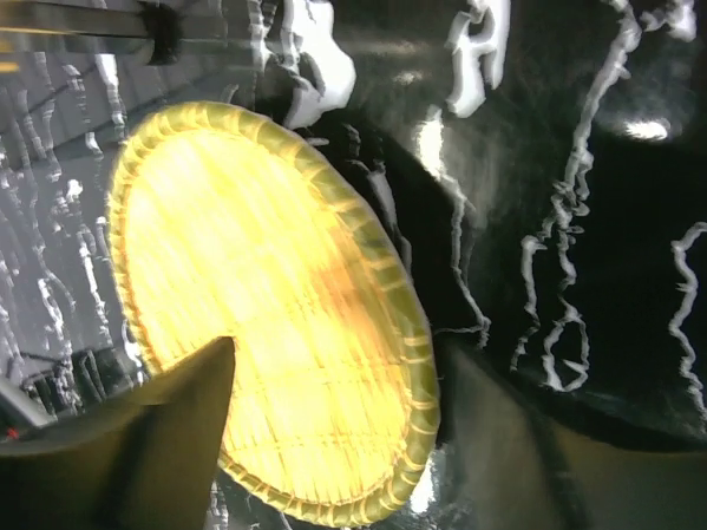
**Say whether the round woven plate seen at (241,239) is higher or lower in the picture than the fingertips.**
higher

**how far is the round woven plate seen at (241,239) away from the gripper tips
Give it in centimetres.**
6.1

